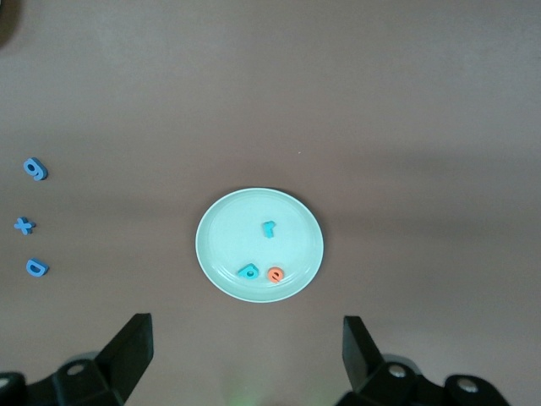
### Report the depth value at the pale green plate @ (226, 238). (Unit: inches) Reply in plain English.
About 20.8 in from the camera.

### What is the distance between the camera and pixel (32, 132)? (Unit: inches) Reply in plain English.
Pixel (32, 132) sits about 19.3 in away.

### Depth reading at pixel (410, 79)? (Unit: inches) Reply in plain English.
About 17.0 in from the camera.

### Who's farther from the camera here, pixel (148, 384) or pixel (290, 282)? Reply in plain English.
My answer is pixel (148, 384).

### Pixel (162, 255) and pixel (451, 58): which of them is farther from the lens? Reply in plain English.
It would be pixel (162, 255).

### Tell me the distance from the viewpoint to pixel (34, 64). (Unit: inches) Reply in plain English.
Roughly 18.0 in.

